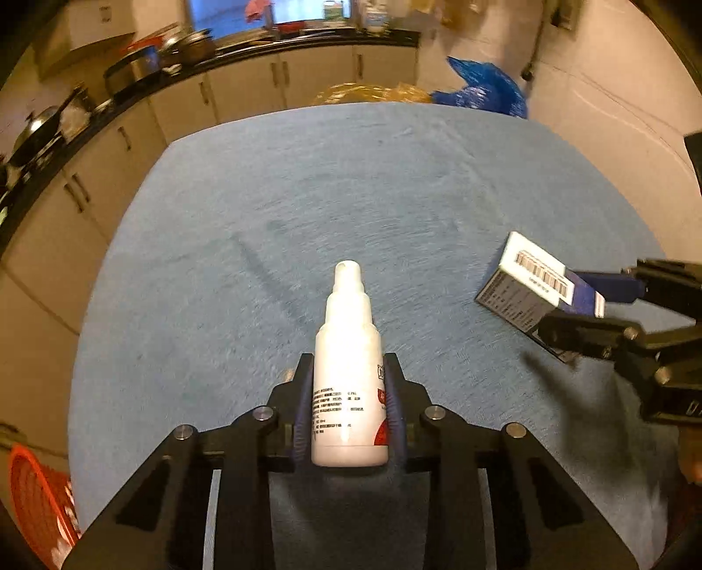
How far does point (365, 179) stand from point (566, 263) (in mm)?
182

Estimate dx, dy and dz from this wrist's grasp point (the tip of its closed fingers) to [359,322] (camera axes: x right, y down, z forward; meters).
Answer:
(0.005, -0.021, -0.016)

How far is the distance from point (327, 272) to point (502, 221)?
146 millimetres

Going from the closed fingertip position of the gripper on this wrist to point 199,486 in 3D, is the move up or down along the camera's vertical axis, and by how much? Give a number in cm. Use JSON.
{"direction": "down", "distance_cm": 2.2}

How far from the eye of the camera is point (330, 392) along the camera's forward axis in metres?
0.096

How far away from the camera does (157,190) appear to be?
22.4cm

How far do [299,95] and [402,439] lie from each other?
1.474 metres

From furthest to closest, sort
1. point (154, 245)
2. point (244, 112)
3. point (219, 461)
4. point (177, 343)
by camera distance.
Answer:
point (244, 112), point (154, 245), point (177, 343), point (219, 461)

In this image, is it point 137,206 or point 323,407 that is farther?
point 137,206

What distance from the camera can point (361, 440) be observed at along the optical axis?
8.6 cm

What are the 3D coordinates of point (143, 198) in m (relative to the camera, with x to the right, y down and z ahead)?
(-0.225, -0.101, 0.218)

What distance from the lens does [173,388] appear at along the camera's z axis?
4.57 inches

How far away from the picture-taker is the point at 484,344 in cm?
13.1

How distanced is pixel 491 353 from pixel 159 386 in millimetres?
183

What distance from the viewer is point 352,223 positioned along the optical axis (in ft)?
0.595

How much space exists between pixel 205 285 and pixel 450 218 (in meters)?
0.176

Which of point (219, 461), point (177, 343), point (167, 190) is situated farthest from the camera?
point (167, 190)

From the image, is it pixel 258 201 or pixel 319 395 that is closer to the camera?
pixel 319 395

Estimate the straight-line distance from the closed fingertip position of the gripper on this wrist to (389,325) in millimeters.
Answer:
28

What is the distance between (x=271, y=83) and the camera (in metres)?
0.998

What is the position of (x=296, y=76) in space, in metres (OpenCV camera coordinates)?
(-0.257, -1.055, 0.994)

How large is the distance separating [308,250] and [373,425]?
0.114 meters

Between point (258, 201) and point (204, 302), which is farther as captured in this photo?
point (258, 201)

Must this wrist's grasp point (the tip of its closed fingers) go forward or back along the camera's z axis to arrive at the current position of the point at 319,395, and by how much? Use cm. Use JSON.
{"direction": "back", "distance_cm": 3.3}

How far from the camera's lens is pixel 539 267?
117 mm

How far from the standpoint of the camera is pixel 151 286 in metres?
0.153

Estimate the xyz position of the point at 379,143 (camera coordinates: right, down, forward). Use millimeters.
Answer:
(32, -155, 252)
